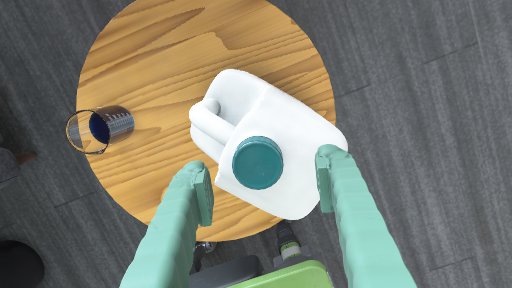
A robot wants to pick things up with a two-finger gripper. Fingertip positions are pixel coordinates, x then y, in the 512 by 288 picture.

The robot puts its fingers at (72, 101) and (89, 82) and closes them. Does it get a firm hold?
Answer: No

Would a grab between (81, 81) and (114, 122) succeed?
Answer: No

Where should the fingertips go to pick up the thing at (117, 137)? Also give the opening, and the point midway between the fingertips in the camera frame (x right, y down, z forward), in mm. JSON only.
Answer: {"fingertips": [[107, 103], [117, 149]], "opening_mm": 76, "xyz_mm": [-236, -28, 491]}

